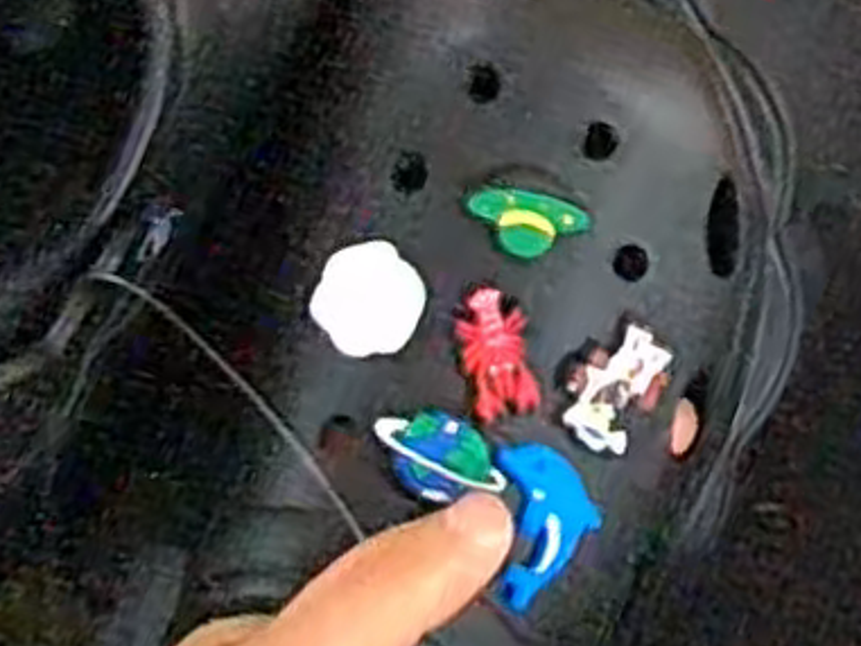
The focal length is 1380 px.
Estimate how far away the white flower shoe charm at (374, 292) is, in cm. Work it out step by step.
Edge pixels: (368, 240), (368, 358)
Physical span ≈ 2.5 cm
Apparent span = 358 - 240 = 118 px
Depth = focal length * physical span / apparent span = 1380 * 2.5 / 118 = 29.2 cm
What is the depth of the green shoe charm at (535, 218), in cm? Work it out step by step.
Edge pixels: (464, 204), (588, 230)
Physical span ≈ 2.6 cm
Apparent span = sqrt((588 - 464)^2 + (230 - 204)^2) = 127 px
Depth = focal length * physical span / apparent span = 1380 * 2.6 / 127 = 28.3 cm
